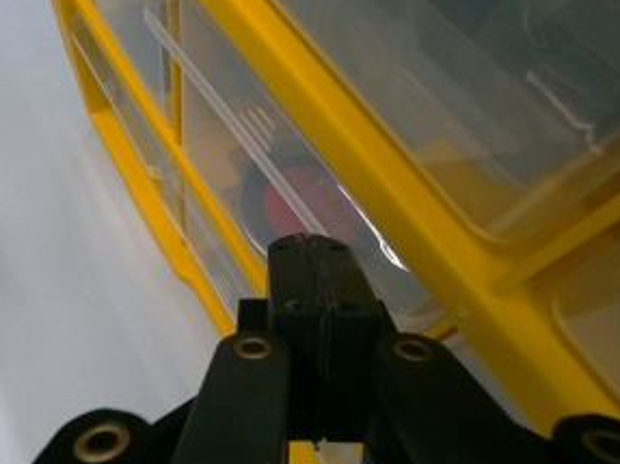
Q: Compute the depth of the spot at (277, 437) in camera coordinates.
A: about 5.6cm
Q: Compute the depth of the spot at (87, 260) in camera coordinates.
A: about 28.9cm
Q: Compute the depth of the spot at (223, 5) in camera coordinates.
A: about 11.3cm
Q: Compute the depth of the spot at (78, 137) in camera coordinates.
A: about 33.1cm
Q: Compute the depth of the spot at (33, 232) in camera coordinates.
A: about 29.0cm
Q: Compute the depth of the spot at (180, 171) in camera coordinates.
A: about 20.7cm
